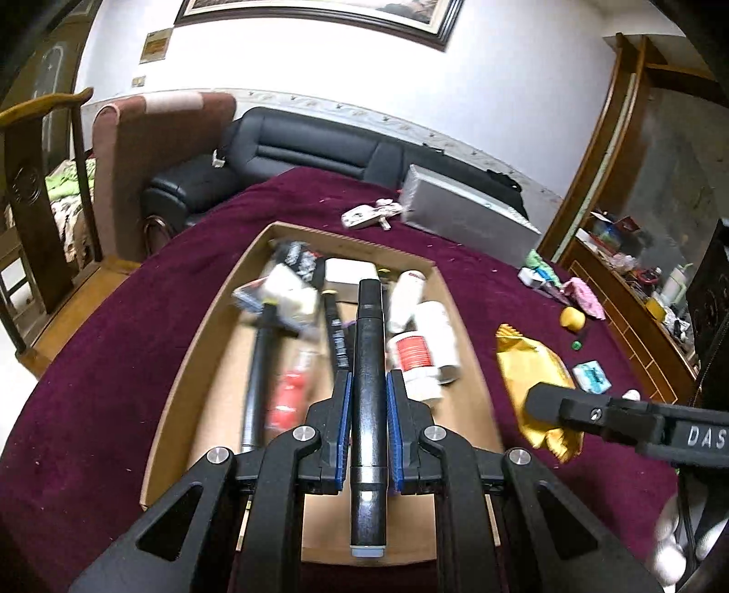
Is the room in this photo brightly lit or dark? Brightly lit
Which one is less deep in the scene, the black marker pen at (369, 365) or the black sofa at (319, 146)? black marker pen
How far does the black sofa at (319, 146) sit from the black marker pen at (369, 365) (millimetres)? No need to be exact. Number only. 1438
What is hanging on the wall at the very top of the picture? It is a framed picture with a dark frame.
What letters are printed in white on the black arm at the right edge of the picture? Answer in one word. DAS
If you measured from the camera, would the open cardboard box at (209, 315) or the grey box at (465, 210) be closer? open cardboard box
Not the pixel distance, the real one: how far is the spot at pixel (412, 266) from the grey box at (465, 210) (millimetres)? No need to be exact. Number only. 235
